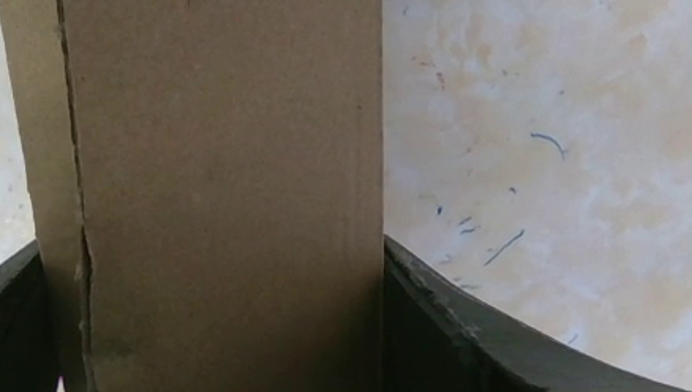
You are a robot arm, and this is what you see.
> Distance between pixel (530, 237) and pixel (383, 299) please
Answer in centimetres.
23.1
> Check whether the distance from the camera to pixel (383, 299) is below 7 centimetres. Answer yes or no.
no
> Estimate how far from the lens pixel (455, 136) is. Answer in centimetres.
32.2
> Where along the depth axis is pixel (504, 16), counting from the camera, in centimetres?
30.7
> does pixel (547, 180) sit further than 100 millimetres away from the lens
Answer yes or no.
yes
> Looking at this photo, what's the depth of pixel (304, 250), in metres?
0.114
